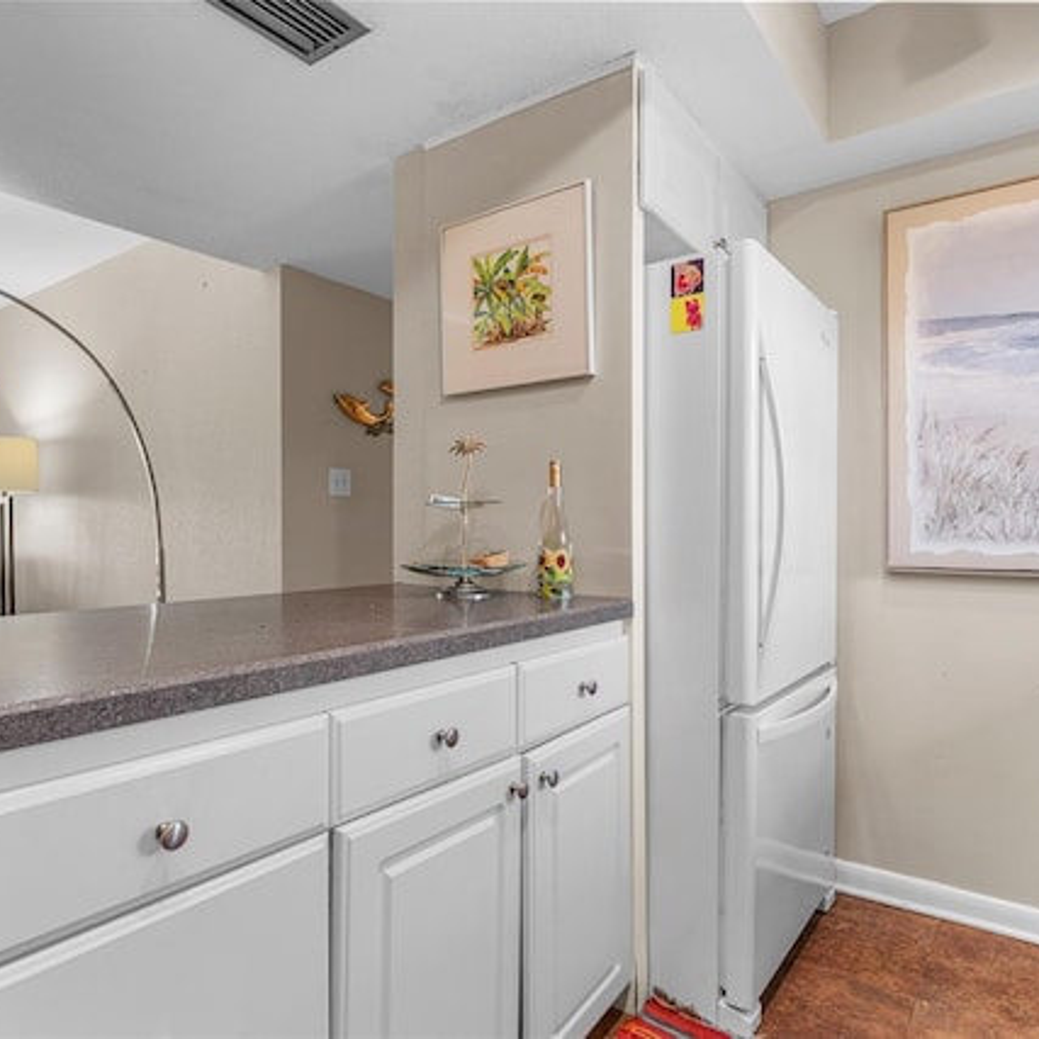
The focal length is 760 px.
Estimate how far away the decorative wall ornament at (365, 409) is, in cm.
351.7
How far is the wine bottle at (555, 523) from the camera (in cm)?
176.5
